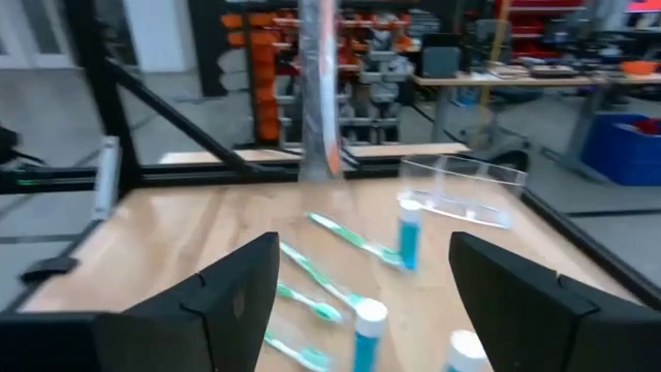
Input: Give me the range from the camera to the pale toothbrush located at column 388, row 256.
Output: 450 millimeters
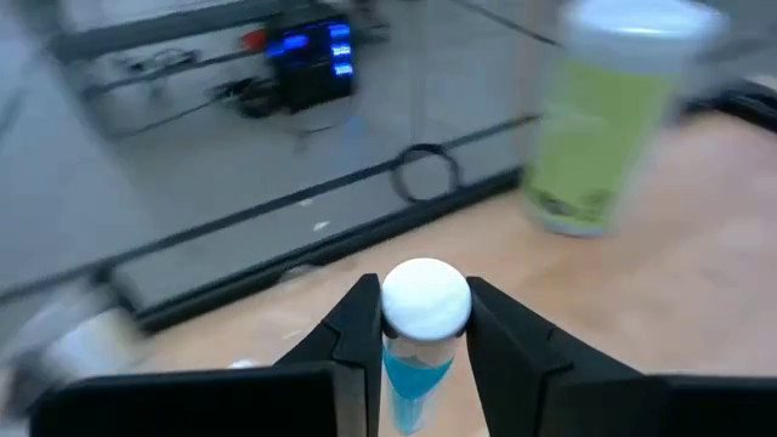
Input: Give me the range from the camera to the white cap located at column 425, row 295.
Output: 94 millimeters
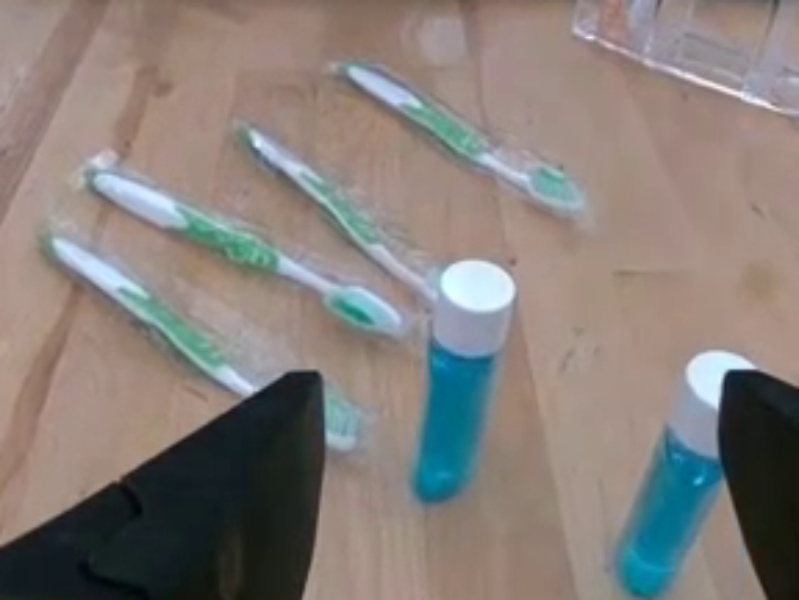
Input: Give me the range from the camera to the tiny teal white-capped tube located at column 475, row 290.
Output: 262 millimeters
